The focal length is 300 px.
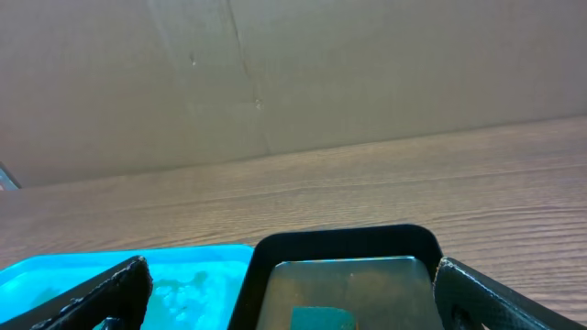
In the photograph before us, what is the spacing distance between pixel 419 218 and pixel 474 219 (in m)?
0.062

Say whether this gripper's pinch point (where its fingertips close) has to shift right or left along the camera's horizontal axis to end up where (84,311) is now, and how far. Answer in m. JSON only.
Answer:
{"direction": "left", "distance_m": 0.046}

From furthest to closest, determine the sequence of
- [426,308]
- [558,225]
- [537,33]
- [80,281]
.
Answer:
[537,33] > [80,281] > [558,225] > [426,308]

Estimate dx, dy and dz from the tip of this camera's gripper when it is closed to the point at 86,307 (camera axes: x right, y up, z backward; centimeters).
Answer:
(-4.6, 0.2, 2.8)

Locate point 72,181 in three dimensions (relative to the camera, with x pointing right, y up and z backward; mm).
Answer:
(-584, -46, -790)

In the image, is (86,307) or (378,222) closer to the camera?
(86,307)

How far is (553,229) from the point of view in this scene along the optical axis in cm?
32.0

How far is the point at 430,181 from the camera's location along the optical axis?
1.468 feet

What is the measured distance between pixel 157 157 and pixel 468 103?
675 millimetres

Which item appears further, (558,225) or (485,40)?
(485,40)

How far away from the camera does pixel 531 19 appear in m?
0.477

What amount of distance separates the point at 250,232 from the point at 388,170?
253 mm

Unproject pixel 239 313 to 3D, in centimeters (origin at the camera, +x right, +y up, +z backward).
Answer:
(-4.6, -13.5, -26.6)

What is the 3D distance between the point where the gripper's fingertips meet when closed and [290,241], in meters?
0.252

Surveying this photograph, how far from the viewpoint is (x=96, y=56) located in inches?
23.86

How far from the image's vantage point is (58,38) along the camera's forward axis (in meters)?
0.599

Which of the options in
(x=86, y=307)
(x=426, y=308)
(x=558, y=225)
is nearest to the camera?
(x=86, y=307)

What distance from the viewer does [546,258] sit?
0.290 meters

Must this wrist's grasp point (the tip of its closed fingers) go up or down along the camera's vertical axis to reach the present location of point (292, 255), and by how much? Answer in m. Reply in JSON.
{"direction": "down", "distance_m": 0.072}

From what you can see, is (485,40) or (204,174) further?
(204,174)

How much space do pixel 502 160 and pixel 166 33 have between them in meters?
0.624

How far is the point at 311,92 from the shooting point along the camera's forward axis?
0.581 metres

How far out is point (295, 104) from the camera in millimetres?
598

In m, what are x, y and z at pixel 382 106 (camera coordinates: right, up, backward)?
(0.177, 0.111, -0.577)

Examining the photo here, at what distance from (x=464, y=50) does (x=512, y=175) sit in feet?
0.760

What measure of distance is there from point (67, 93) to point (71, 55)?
9.2 cm

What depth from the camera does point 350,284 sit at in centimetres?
30.6
